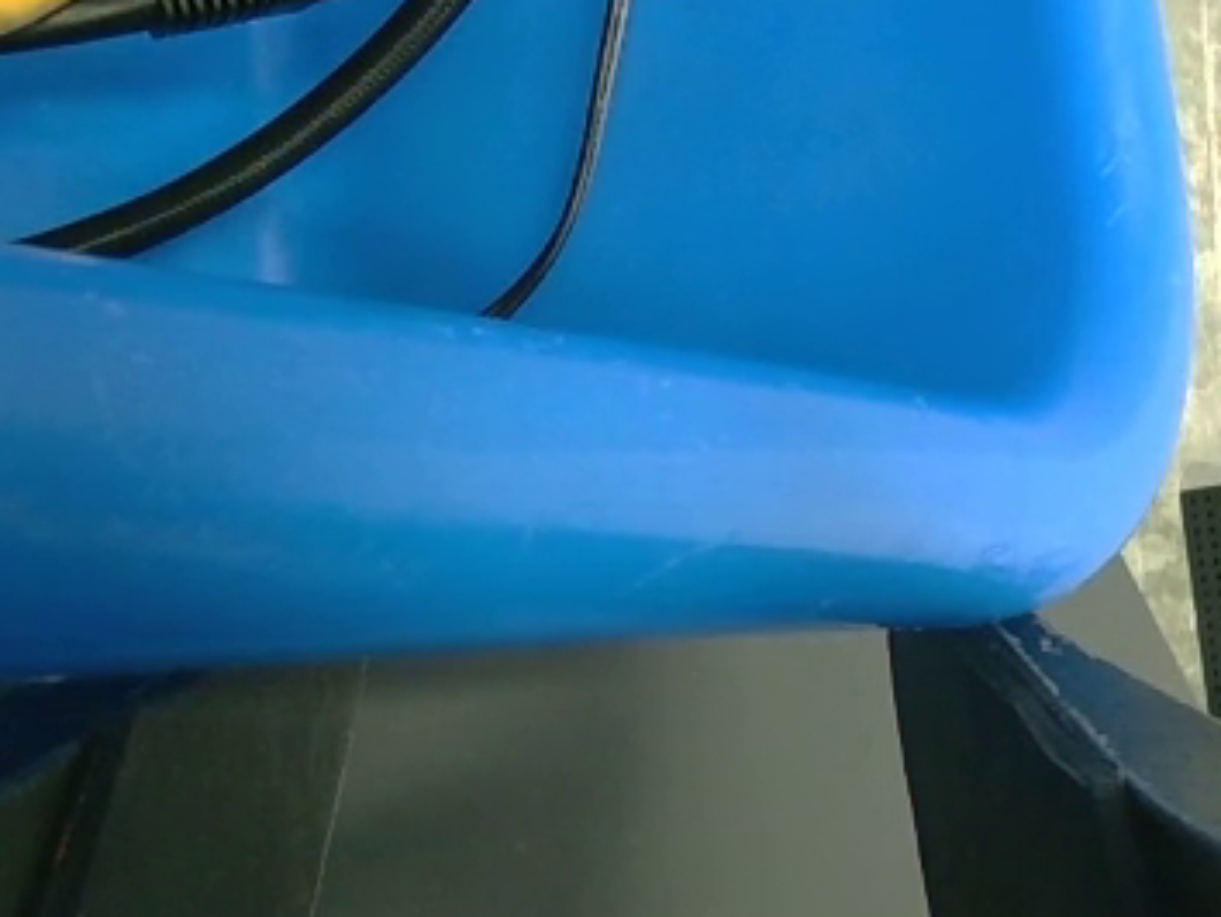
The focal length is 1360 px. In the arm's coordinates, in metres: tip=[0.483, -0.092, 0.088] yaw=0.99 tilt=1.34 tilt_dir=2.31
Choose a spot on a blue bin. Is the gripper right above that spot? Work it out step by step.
Blue bin: at (826, 77)
Going straight down, the gripper lands at: (624, 558)
Error right in the picture ≈ 0.003 m
Error up in the picture ≈ 0.051 m
Picture right, in the arm's axes = (cos(yaw), sin(yaw)) = (cos(0.99), sin(0.99)) = (0.549, 0.836)
Picture up, in the arm's axes = (-sin(yaw), cos(yaw)) = (-0.836, 0.549)
Move = error right * picture right + error up * picture up = 0.003 * (0.549, 0.836) + 0.051 * (-0.836, 0.549) = (-0.041, 0.031) m
Goal = tip + move = (0.483, -0.092) + (-0.041, 0.031) = (0.442, -0.061) m
Distance to move = sqrt((-0.041)^2 + 0.031^2) = 0.051 m
Lined up (within 0.02 m)? 0.051 >= 0.02, so no
